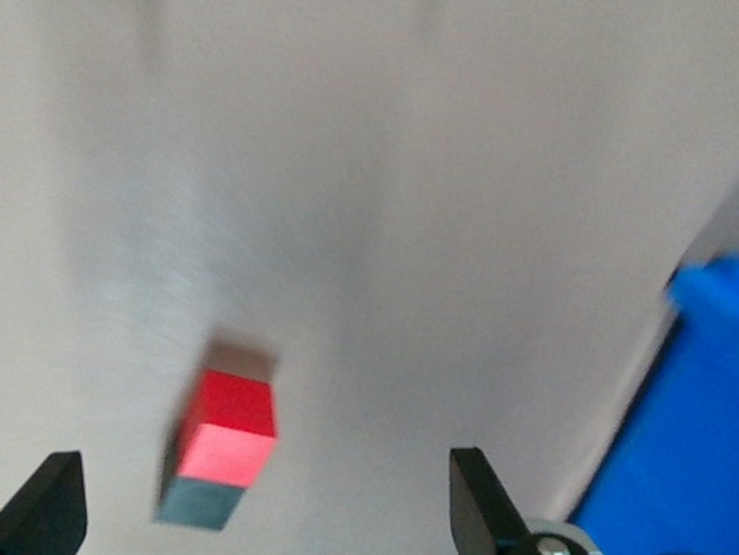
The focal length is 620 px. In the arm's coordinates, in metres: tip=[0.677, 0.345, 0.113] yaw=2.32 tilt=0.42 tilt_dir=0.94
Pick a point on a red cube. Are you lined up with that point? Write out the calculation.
Red cube: at (228, 432)
Where the gripper would land: (256, 237)
Gap right in the image ≈ -0.016 m
Gap up in the image ≈ -0.076 m
Image right, in the arm's axes = (cos(yaw), sin(yaw)) = (cos(2.32), sin(2.32)) = (-0.681, 0.732)
Image up, in the arm's axes = (-sin(yaw), cos(yaw)) = (-0.732, -0.681)
Move = gap right × image right + gap up × image up = -0.016 × (-0.681, 0.732) + (-0.076) × (-0.732, -0.681) = (0.067, 0.040) m
Goal = tip + move = (0.677, 0.345) + (0.067, 0.040) = (0.744, 0.385) m
Distance to move = √(0.067² + 0.040²) = 0.078 m
Lined up (within 0.02 m)? 0.078 ≥ 0.02, so no
